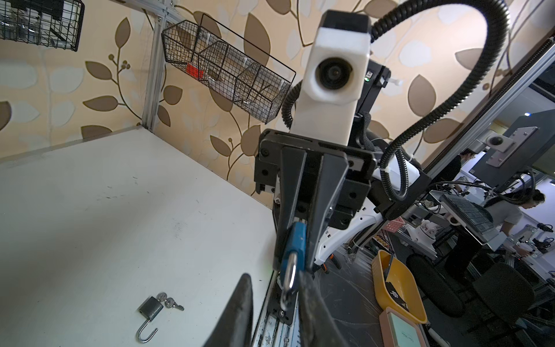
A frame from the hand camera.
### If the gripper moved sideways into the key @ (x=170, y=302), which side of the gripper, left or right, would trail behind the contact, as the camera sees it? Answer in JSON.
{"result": "right"}

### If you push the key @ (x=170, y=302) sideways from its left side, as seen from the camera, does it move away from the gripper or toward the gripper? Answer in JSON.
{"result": "toward the gripper"}

